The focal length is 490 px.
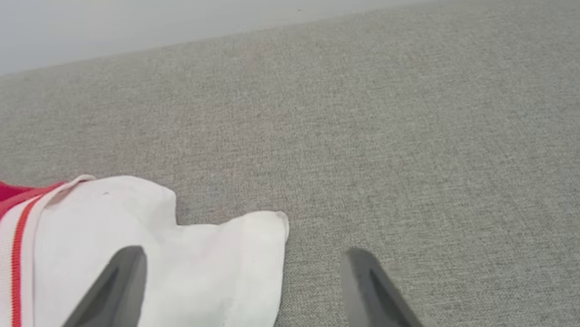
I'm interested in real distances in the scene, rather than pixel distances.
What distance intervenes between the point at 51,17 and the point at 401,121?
0.41 m

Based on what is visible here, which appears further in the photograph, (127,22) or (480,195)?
(127,22)

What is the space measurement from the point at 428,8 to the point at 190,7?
0.26 meters

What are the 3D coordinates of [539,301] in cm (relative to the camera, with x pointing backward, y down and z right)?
(-18.9, 5.1, 9.1)

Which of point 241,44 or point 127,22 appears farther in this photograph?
point 127,22

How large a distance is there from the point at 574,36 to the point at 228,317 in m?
0.27

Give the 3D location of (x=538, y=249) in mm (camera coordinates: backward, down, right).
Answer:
(-204, 34, 98)

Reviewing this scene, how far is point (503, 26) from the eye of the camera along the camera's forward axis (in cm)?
33.1

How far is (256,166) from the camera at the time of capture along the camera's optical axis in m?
0.25

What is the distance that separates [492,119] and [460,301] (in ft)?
0.36

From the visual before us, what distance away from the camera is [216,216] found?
0.734 feet

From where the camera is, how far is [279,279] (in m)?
0.20

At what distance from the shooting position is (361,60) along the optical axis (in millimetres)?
313

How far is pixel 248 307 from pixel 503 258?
0.336 ft

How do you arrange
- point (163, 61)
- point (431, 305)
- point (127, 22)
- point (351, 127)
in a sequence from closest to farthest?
point (431, 305) < point (351, 127) < point (163, 61) < point (127, 22)

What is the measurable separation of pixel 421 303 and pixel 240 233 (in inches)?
2.98

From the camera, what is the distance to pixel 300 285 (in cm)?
19.8

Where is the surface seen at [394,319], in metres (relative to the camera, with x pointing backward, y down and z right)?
(-0.087, 0.027, 0.018)

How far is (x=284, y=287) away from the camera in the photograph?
19.8 centimetres

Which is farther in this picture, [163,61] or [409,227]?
[163,61]

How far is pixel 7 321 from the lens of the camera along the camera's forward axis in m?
0.17

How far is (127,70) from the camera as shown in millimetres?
334

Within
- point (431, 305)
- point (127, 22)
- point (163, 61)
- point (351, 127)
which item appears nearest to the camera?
point (431, 305)
